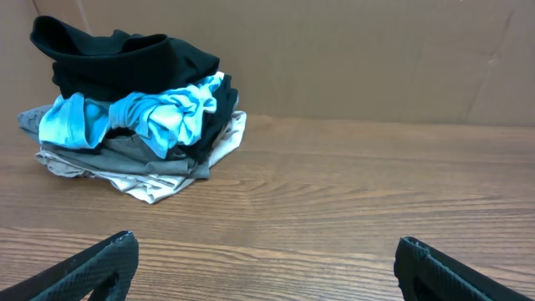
end effector line-up move for the black garment at (121,63): Left 16 cm, then up 3 cm.
gap fingertips the cloth at (162,115): 29 cm.
